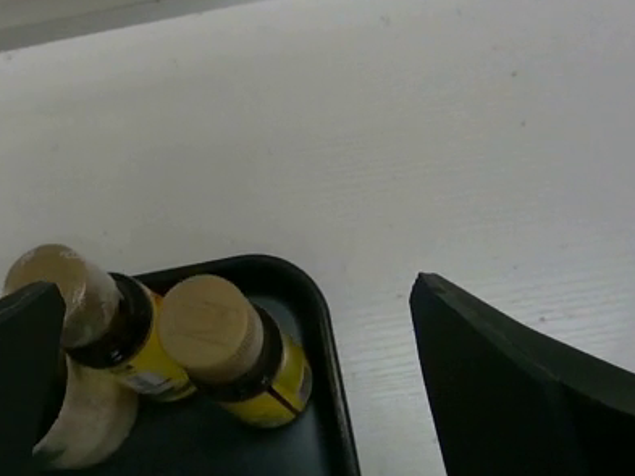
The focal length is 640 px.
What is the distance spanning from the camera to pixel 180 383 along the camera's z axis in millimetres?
284

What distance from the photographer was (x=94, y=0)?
418mm

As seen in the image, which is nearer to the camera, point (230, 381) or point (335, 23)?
point (230, 381)

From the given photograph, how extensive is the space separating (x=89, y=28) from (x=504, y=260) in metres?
0.30

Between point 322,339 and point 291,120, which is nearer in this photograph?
point 322,339

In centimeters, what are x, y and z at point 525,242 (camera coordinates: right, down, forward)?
(10.7, 0.2, 34.1)

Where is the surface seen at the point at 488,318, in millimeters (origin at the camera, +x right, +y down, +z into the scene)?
(30, 14, 116)

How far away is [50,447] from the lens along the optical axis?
0.26 m

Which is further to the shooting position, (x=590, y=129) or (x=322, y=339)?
(x=590, y=129)

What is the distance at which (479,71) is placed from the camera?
1.235 feet

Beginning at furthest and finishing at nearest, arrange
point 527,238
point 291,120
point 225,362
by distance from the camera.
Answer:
point 291,120 → point 527,238 → point 225,362

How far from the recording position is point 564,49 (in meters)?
0.38

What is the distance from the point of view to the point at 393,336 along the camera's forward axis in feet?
1.08

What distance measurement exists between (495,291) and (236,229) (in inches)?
5.50

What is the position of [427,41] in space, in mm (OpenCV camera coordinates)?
(66, -119, 386)

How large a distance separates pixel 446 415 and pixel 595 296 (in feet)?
0.76

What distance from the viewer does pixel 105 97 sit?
38.8 cm

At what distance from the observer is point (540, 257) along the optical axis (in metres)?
0.34

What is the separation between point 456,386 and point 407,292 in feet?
0.70

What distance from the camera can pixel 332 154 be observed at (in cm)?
36.5

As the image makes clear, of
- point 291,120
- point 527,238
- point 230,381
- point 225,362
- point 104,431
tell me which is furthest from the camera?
point 291,120

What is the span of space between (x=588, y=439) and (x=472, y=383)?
38 millimetres

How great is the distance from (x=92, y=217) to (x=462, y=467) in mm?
293
